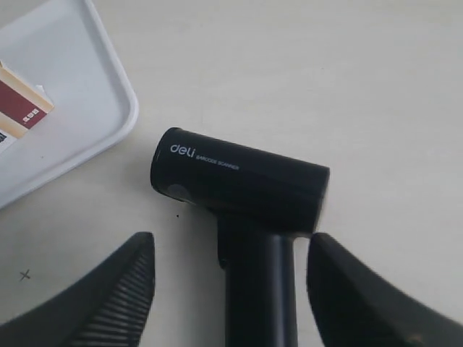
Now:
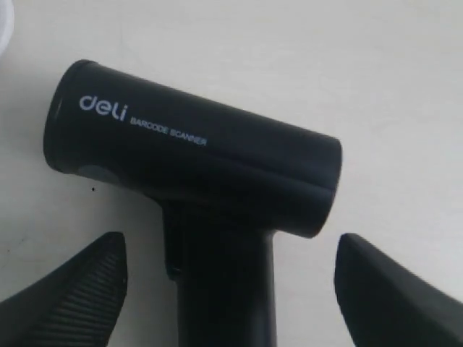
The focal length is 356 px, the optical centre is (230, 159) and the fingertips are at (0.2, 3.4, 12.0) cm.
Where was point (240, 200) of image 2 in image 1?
[259, 205]
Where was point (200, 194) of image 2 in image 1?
[235, 202]
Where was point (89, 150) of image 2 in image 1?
[173, 174]
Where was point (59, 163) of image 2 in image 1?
[158, 184]
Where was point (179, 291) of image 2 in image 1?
[226, 277]
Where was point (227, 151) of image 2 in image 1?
[250, 173]
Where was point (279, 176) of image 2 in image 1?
[283, 188]
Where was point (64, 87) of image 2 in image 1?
[163, 142]
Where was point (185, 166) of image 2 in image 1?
[226, 183]
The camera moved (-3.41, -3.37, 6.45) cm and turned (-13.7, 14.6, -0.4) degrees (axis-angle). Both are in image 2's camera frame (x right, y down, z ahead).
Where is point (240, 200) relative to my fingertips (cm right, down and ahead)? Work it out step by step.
Same point in image 1: (259, 205)
Lens distortion: small
Corrected for the turn = (259, 205) rotated by (13.7, -14.6, 0.4) degrees = (167, 119)
Parallax in y = 119 - 200 = -81 px
Pixels from centre = 119 - 159 = -40 px
Depth = (focal length * move down - pixels from centre * move ahead) / parallax = (356 * (-3.37) - (-40) * 6.45) / (-81) = (-1199.72 - (-258)) / (-81) = -941.72 / (-81) = 11.6 cm
Right of the camera = (x - centre x) * depth / focal length = (240 - 230) * 11.6 / 356 = 0.3 cm
Down from the camera = (y - centre y) * depth / focal length = (200 - 159) * 11.6 / 356 = 1.3 cm
From the fingertips = (right, down, depth) - fingertips = (0.3, 1.3, 11.6) - (0.2, 3.4, 12.0) = (0.1, -2.1, -0.4) cm
Is that point where the fingertips would close? no
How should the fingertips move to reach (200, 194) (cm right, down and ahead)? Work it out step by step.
Same point in image 1: (235, 202)
Lens distortion: small
Corrected for the turn = (235, 202) rotated by (13.7, -14.6, 0.4) degrees = (142, 116)
Parallax in y = 116 - 194 = -78 px
Pixels from centre = 116 - 159 = -43 px
Depth = (focal length * move down - pixels from centre * move ahead) / parallax = (356 * (-3.37) - (-43) * 6.45) / (-78) = (-1199.72 - (-277.35)) / (-78) = -922.37 / (-78) = 11.8 cm
Right of the camera = (x - centre x) * depth / focal length = (200 - 230) * 11.8 / 356 = -1.0 cm
Down from the camera = (y - centre y) * depth / focal length = (194 - 159) * 11.8 / 356 = 1.2 cm
From the fingertips = (right, down, depth) - fingertips = (-1.0, 1.2, 11.8) - (0.2, 3.4, 12.0) = (-1.2, -2.2, -0.2) cm
Is that point where the fingertips would close? no
